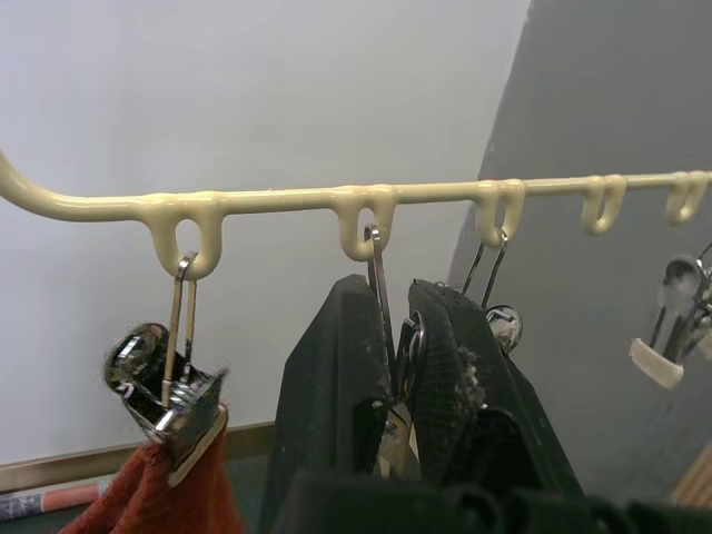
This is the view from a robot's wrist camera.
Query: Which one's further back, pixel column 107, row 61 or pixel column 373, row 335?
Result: Pixel column 107, row 61.
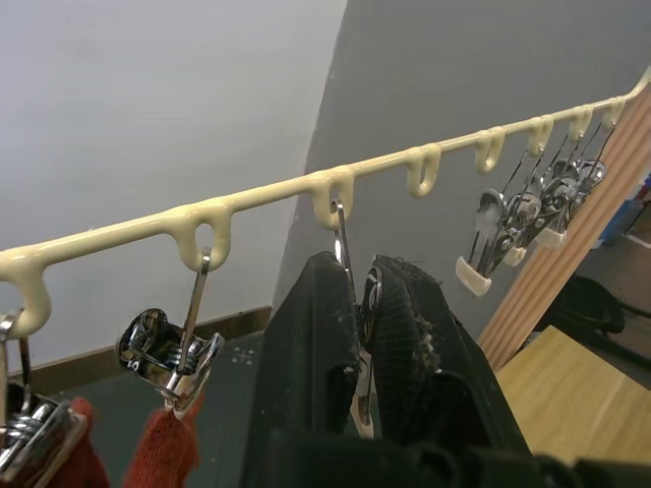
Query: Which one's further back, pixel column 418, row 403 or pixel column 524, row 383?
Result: Pixel column 524, row 383.
